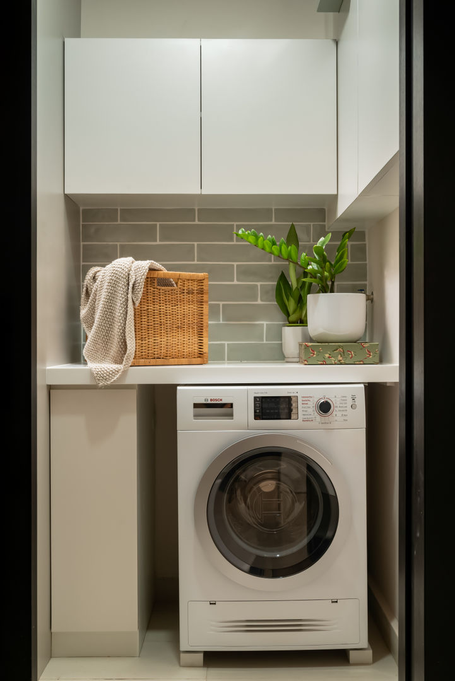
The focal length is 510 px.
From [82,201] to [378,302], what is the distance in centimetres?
132

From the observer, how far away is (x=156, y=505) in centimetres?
226

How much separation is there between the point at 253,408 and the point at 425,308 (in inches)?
36.4

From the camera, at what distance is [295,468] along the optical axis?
1.64 meters

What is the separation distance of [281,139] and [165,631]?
6.39ft

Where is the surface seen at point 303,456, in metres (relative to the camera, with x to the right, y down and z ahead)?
(0.25, 0.37, 1.64)

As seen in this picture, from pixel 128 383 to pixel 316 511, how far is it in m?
0.75

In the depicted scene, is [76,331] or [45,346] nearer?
[45,346]

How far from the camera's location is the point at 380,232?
2.10 metres

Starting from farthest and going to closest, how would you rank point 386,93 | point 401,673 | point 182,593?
point 182,593
point 386,93
point 401,673

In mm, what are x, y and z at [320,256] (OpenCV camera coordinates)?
(344, -308, 1874)

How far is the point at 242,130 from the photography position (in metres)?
2.01

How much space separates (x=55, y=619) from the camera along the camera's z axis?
5.61 ft

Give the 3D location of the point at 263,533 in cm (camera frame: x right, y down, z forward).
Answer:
(12, 62, 164)

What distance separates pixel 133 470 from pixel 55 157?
46.9 inches

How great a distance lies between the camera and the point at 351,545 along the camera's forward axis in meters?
1.66

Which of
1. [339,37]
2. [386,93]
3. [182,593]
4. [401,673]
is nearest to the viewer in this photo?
[401,673]

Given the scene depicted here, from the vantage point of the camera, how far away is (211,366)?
1.79 metres

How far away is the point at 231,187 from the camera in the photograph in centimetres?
203

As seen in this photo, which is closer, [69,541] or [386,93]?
[386,93]

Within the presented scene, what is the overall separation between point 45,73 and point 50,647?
1974 mm

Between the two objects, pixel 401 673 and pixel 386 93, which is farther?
pixel 386 93

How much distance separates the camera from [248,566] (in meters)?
1.63
